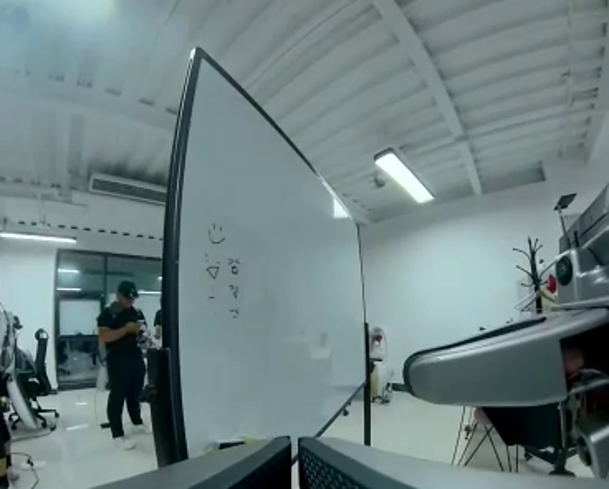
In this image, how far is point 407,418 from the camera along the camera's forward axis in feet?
7.16

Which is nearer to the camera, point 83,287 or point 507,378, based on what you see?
point 507,378

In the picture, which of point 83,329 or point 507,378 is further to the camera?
point 83,329

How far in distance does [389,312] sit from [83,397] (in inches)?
197.46

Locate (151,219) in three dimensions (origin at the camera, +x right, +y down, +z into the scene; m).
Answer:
(-2.495, -0.504, 3.816)

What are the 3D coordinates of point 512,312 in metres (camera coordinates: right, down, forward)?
(2.802, 0.752, 2.726)

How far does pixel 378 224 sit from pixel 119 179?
3.73 m

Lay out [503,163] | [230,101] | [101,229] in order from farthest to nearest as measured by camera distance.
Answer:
1. [101,229]
2. [503,163]
3. [230,101]

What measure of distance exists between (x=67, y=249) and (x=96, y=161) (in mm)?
2215

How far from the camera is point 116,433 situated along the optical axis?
5.296ft

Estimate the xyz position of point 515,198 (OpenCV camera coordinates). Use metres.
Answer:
(3.007, -0.826, 3.100)

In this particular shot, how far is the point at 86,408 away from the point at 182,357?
12.778ft

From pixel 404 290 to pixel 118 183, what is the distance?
403.2cm

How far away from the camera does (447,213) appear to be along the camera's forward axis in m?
3.63

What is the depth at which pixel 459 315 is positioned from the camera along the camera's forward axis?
3.10 meters

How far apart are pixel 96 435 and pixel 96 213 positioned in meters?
3.12

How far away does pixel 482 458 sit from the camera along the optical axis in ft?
4.14

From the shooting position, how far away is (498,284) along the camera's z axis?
9.623ft

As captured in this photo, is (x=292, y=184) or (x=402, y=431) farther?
(x=402, y=431)

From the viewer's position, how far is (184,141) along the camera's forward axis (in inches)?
15.28

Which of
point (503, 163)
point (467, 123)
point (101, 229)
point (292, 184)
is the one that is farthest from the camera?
point (101, 229)

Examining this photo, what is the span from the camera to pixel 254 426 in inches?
14.70

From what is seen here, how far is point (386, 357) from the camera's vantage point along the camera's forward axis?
11.319 ft
